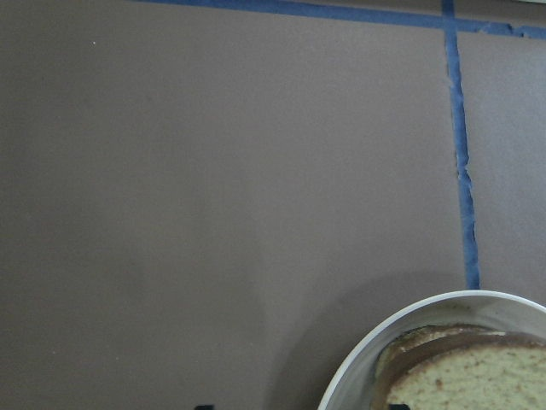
i need the depth for the point at (172,194)
=> Roughly 9 inches from the viewpoint.
What is the depth value of the point at (372,48)?
=> The point at (372,48) sits about 10 inches away.
Estimate the camera's range to the point at (50,129).
=> 9 inches from the camera.
Depth reading at the point at (66,354)?
=> I'd estimate 8 inches.
How far away from the viewer does the point at (148,192) sit?
=> The point at (148,192) sits about 9 inches away.
i need the depth for the point at (391,302)
=> About 9 inches from the camera.
